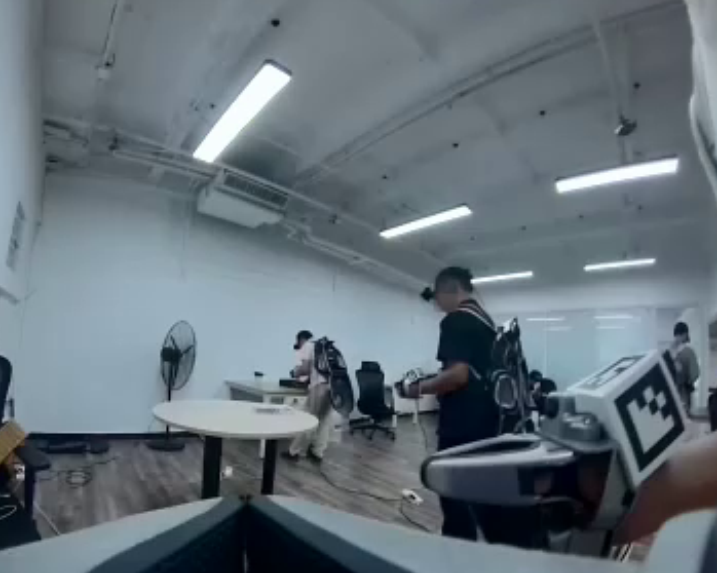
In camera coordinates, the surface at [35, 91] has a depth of 1.3 m.
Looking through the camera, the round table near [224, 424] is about 1.3 m away.
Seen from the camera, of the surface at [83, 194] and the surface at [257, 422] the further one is the surface at [83, 194].
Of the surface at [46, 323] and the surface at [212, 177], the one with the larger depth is the surface at [212, 177].
